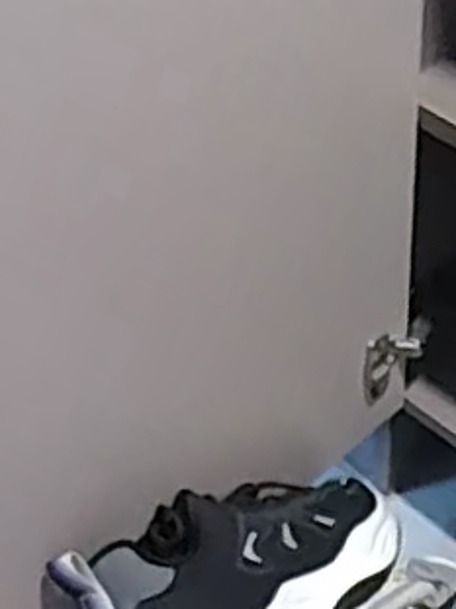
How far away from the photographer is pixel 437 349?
0.878m

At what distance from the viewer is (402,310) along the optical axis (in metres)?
0.752

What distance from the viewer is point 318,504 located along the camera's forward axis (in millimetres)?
735

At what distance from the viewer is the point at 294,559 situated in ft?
2.249

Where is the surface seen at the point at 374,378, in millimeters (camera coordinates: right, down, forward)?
(104, 53, 785)

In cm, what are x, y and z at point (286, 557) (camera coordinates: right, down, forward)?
(3.6, 15.5, 68.1)

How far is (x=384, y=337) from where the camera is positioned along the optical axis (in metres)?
0.756

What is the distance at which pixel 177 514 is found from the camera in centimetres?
66.9

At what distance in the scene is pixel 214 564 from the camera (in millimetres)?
634

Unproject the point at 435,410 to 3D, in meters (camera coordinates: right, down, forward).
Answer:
(0.160, 0.081, 0.853)

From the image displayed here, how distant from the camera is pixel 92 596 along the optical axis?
0.613 metres

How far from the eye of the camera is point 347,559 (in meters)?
0.717
